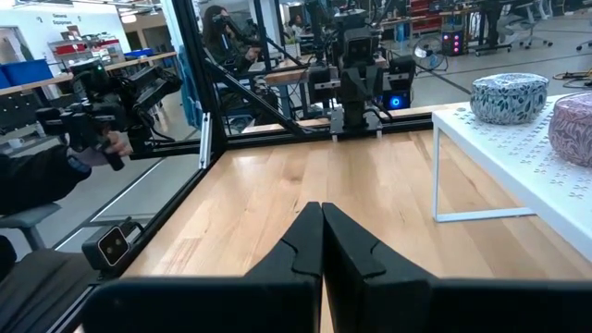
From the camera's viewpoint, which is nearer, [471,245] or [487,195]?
[471,245]

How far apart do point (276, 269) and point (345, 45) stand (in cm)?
54.1

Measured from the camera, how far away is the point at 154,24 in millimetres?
4710

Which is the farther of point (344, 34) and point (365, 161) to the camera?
point (365, 161)

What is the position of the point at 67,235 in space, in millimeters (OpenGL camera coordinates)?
(-1610, -499, -2108)

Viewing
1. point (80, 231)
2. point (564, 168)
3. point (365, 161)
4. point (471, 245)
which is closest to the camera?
point (564, 168)

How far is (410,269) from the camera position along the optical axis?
0.199 feet

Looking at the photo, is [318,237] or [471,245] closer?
[318,237]

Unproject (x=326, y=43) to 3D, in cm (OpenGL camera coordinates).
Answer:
(6.1, 23.5, -58.2)

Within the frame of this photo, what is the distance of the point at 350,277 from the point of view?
2.68 inches

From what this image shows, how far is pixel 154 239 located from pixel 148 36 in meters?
5.154

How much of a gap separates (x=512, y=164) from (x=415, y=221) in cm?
21.4

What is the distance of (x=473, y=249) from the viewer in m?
0.357

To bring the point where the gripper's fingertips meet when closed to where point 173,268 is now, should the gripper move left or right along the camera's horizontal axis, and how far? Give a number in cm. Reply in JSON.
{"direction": "left", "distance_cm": 17.7}

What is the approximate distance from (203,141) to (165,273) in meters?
0.400

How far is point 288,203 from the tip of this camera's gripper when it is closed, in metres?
0.413

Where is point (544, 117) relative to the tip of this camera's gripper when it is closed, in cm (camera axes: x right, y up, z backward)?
(23.2, 6.4, -18.0)

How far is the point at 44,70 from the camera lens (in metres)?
3.045

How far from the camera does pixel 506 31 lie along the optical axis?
5261 millimetres

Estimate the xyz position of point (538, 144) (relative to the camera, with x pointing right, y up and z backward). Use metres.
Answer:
(0.200, 0.017, -0.244)

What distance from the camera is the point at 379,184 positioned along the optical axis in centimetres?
52.4

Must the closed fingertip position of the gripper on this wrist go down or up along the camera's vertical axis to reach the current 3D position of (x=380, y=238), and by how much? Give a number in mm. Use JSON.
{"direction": "down", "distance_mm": 79}

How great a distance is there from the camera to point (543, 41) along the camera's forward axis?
509.5 cm

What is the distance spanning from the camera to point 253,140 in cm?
79.9

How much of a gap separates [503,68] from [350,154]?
4741 millimetres

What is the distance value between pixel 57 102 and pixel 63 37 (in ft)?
3.097

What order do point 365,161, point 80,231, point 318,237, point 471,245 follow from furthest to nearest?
1. point 80,231
2. point 365,161
3. point 471,245
4. point 318,237
